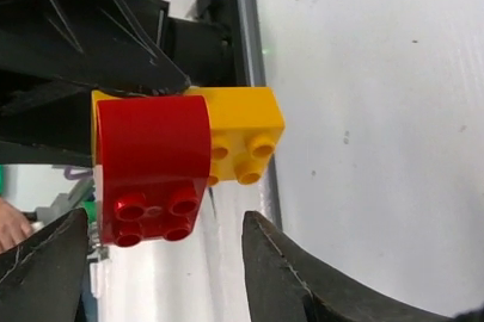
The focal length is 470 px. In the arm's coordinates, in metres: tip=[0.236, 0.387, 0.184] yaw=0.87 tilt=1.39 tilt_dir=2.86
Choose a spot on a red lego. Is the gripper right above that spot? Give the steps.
Red lego: pixel (153, 140)
Spot straight below the gripper: (163, 219)
Error right in the image ≈ 0.022 m, after correcting for the viewing angle (in raw pixels, the point is left of the landing spot)
Error up in the image ≈ 0.019 m
Image right, in the arm's axes = (cos(yaw), sin(yaw)) = (cos(0.87), sin(0.87)) = (0.645, 0.764)
Image up, in the arm's axes = (-sin(yaw), cos(yaw)) = (-0.764, 0.645)
Move = error right × image right + error up × image up = 0.022 × (0.645, 0.764) + 0.019 × (-0.764, 0.645) = (0.000, 0.029) m
Goal = tip + move = (0.236, 0.387) + (0.000, 0.029) = (0.236, 0.416) m
Distance to move = √(0.000² + 0.029²) = 0.029 m
Lined up (within 0.02 m)? 0.029 ≥ 0.02, so no
